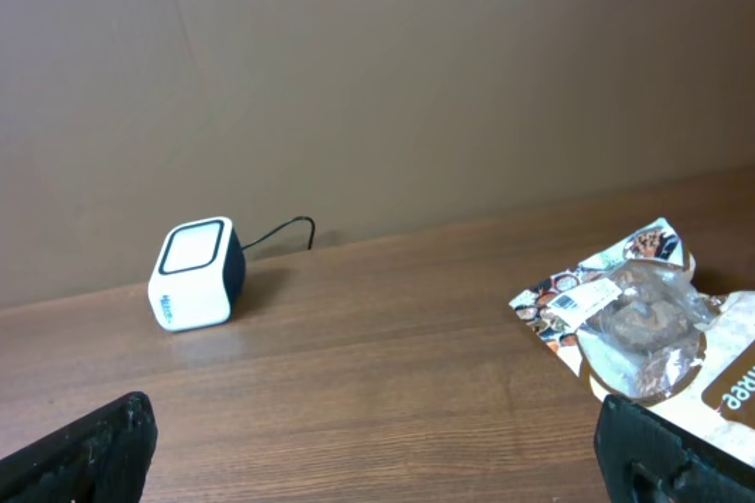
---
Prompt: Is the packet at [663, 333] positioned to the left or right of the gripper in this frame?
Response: Right.

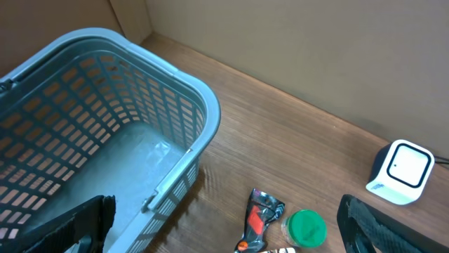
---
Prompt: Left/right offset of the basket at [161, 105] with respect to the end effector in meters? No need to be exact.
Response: Left: 0.12 m.

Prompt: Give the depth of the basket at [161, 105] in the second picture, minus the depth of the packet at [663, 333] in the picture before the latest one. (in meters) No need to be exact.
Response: 0.13 m.

